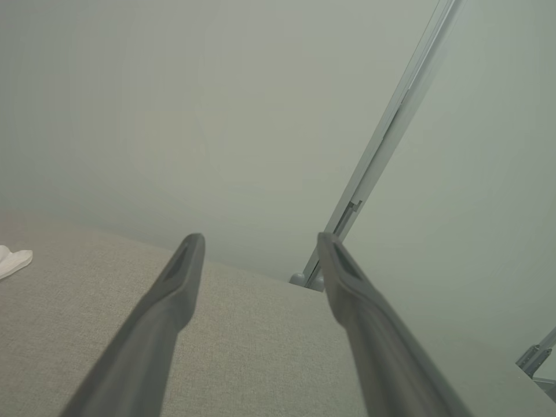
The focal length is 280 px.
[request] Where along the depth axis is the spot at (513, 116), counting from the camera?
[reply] Around 735 millimetres
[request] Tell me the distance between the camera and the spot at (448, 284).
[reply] Around 924 millimetres
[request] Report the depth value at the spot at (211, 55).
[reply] Around 604 millimetres
